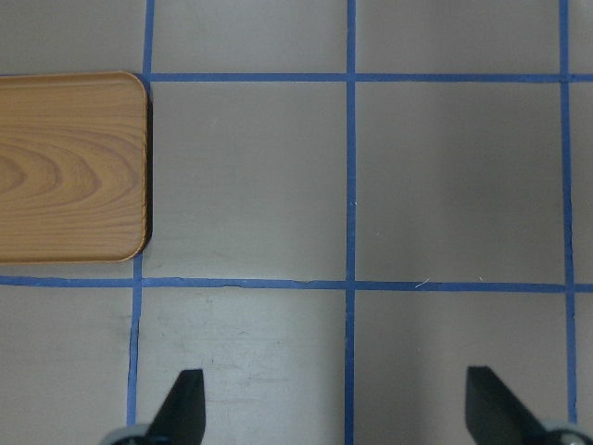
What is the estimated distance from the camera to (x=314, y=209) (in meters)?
0.489

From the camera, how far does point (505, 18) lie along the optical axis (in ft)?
1.643

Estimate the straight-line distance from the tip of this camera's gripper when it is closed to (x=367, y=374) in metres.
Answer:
0.336

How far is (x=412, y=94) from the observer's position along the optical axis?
1.630 feet

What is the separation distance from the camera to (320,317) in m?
0.479

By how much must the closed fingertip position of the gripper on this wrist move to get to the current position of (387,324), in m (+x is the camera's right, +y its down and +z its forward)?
(0.085, 0.056, 0.316)

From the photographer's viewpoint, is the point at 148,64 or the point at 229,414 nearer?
the point at 229,414

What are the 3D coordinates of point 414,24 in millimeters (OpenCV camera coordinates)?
(134, -232, 504)

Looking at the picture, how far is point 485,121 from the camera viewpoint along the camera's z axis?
0.492 m

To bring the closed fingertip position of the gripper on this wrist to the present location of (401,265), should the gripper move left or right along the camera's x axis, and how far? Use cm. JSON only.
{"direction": "right", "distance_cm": 10.2}

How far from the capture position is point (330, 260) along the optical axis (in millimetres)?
484

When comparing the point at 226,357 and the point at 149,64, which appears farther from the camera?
the point at 149,64

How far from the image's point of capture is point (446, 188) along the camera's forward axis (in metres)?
0.487

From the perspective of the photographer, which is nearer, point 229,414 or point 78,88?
point 229,414

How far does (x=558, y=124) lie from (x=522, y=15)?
0.447ft

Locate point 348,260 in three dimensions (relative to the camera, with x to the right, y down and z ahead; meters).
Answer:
(0.054, 0.044, 0.483)

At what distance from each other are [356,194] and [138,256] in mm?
259

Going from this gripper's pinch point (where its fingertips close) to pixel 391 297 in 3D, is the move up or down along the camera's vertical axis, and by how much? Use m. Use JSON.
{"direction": "down", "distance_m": 0.026}

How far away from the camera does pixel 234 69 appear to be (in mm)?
506

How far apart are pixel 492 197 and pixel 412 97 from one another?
0.146 metres

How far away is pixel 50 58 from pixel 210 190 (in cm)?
25.5

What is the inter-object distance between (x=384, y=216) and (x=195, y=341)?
25.6 centimetres

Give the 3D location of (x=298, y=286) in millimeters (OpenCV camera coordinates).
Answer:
(-2, 73, 483)

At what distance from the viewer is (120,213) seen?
19.41 inches

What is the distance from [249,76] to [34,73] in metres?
0.260
